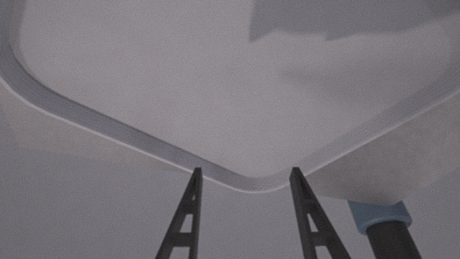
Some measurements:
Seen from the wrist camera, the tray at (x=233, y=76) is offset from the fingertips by 0.5 centimetres left.
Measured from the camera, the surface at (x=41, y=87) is 23.1 centimetres away.
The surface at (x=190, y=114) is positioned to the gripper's left.
